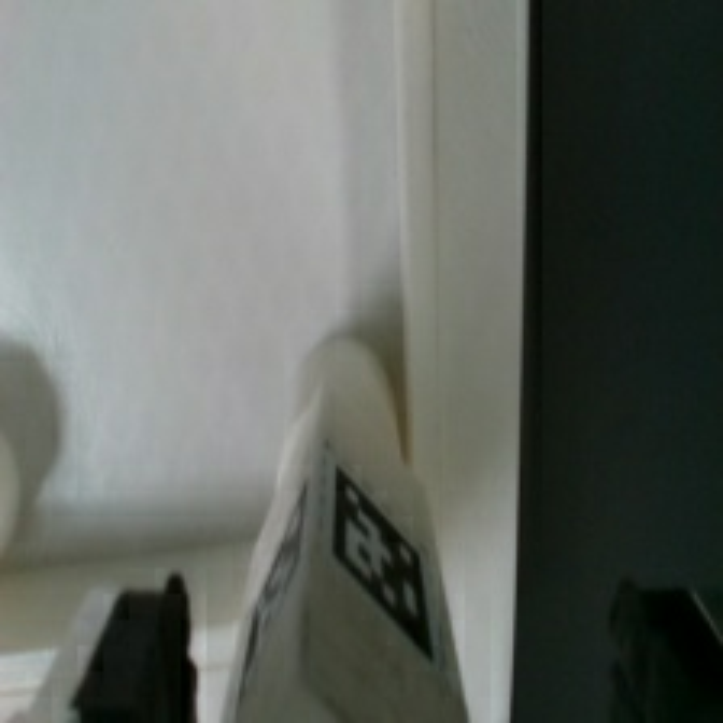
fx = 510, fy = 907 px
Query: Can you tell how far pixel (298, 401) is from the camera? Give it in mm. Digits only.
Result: 145
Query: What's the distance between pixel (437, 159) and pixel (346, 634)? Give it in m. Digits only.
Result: 0.069
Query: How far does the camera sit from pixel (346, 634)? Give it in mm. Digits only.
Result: 64
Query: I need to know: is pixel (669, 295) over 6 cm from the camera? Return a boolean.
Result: true
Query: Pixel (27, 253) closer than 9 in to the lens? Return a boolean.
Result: true
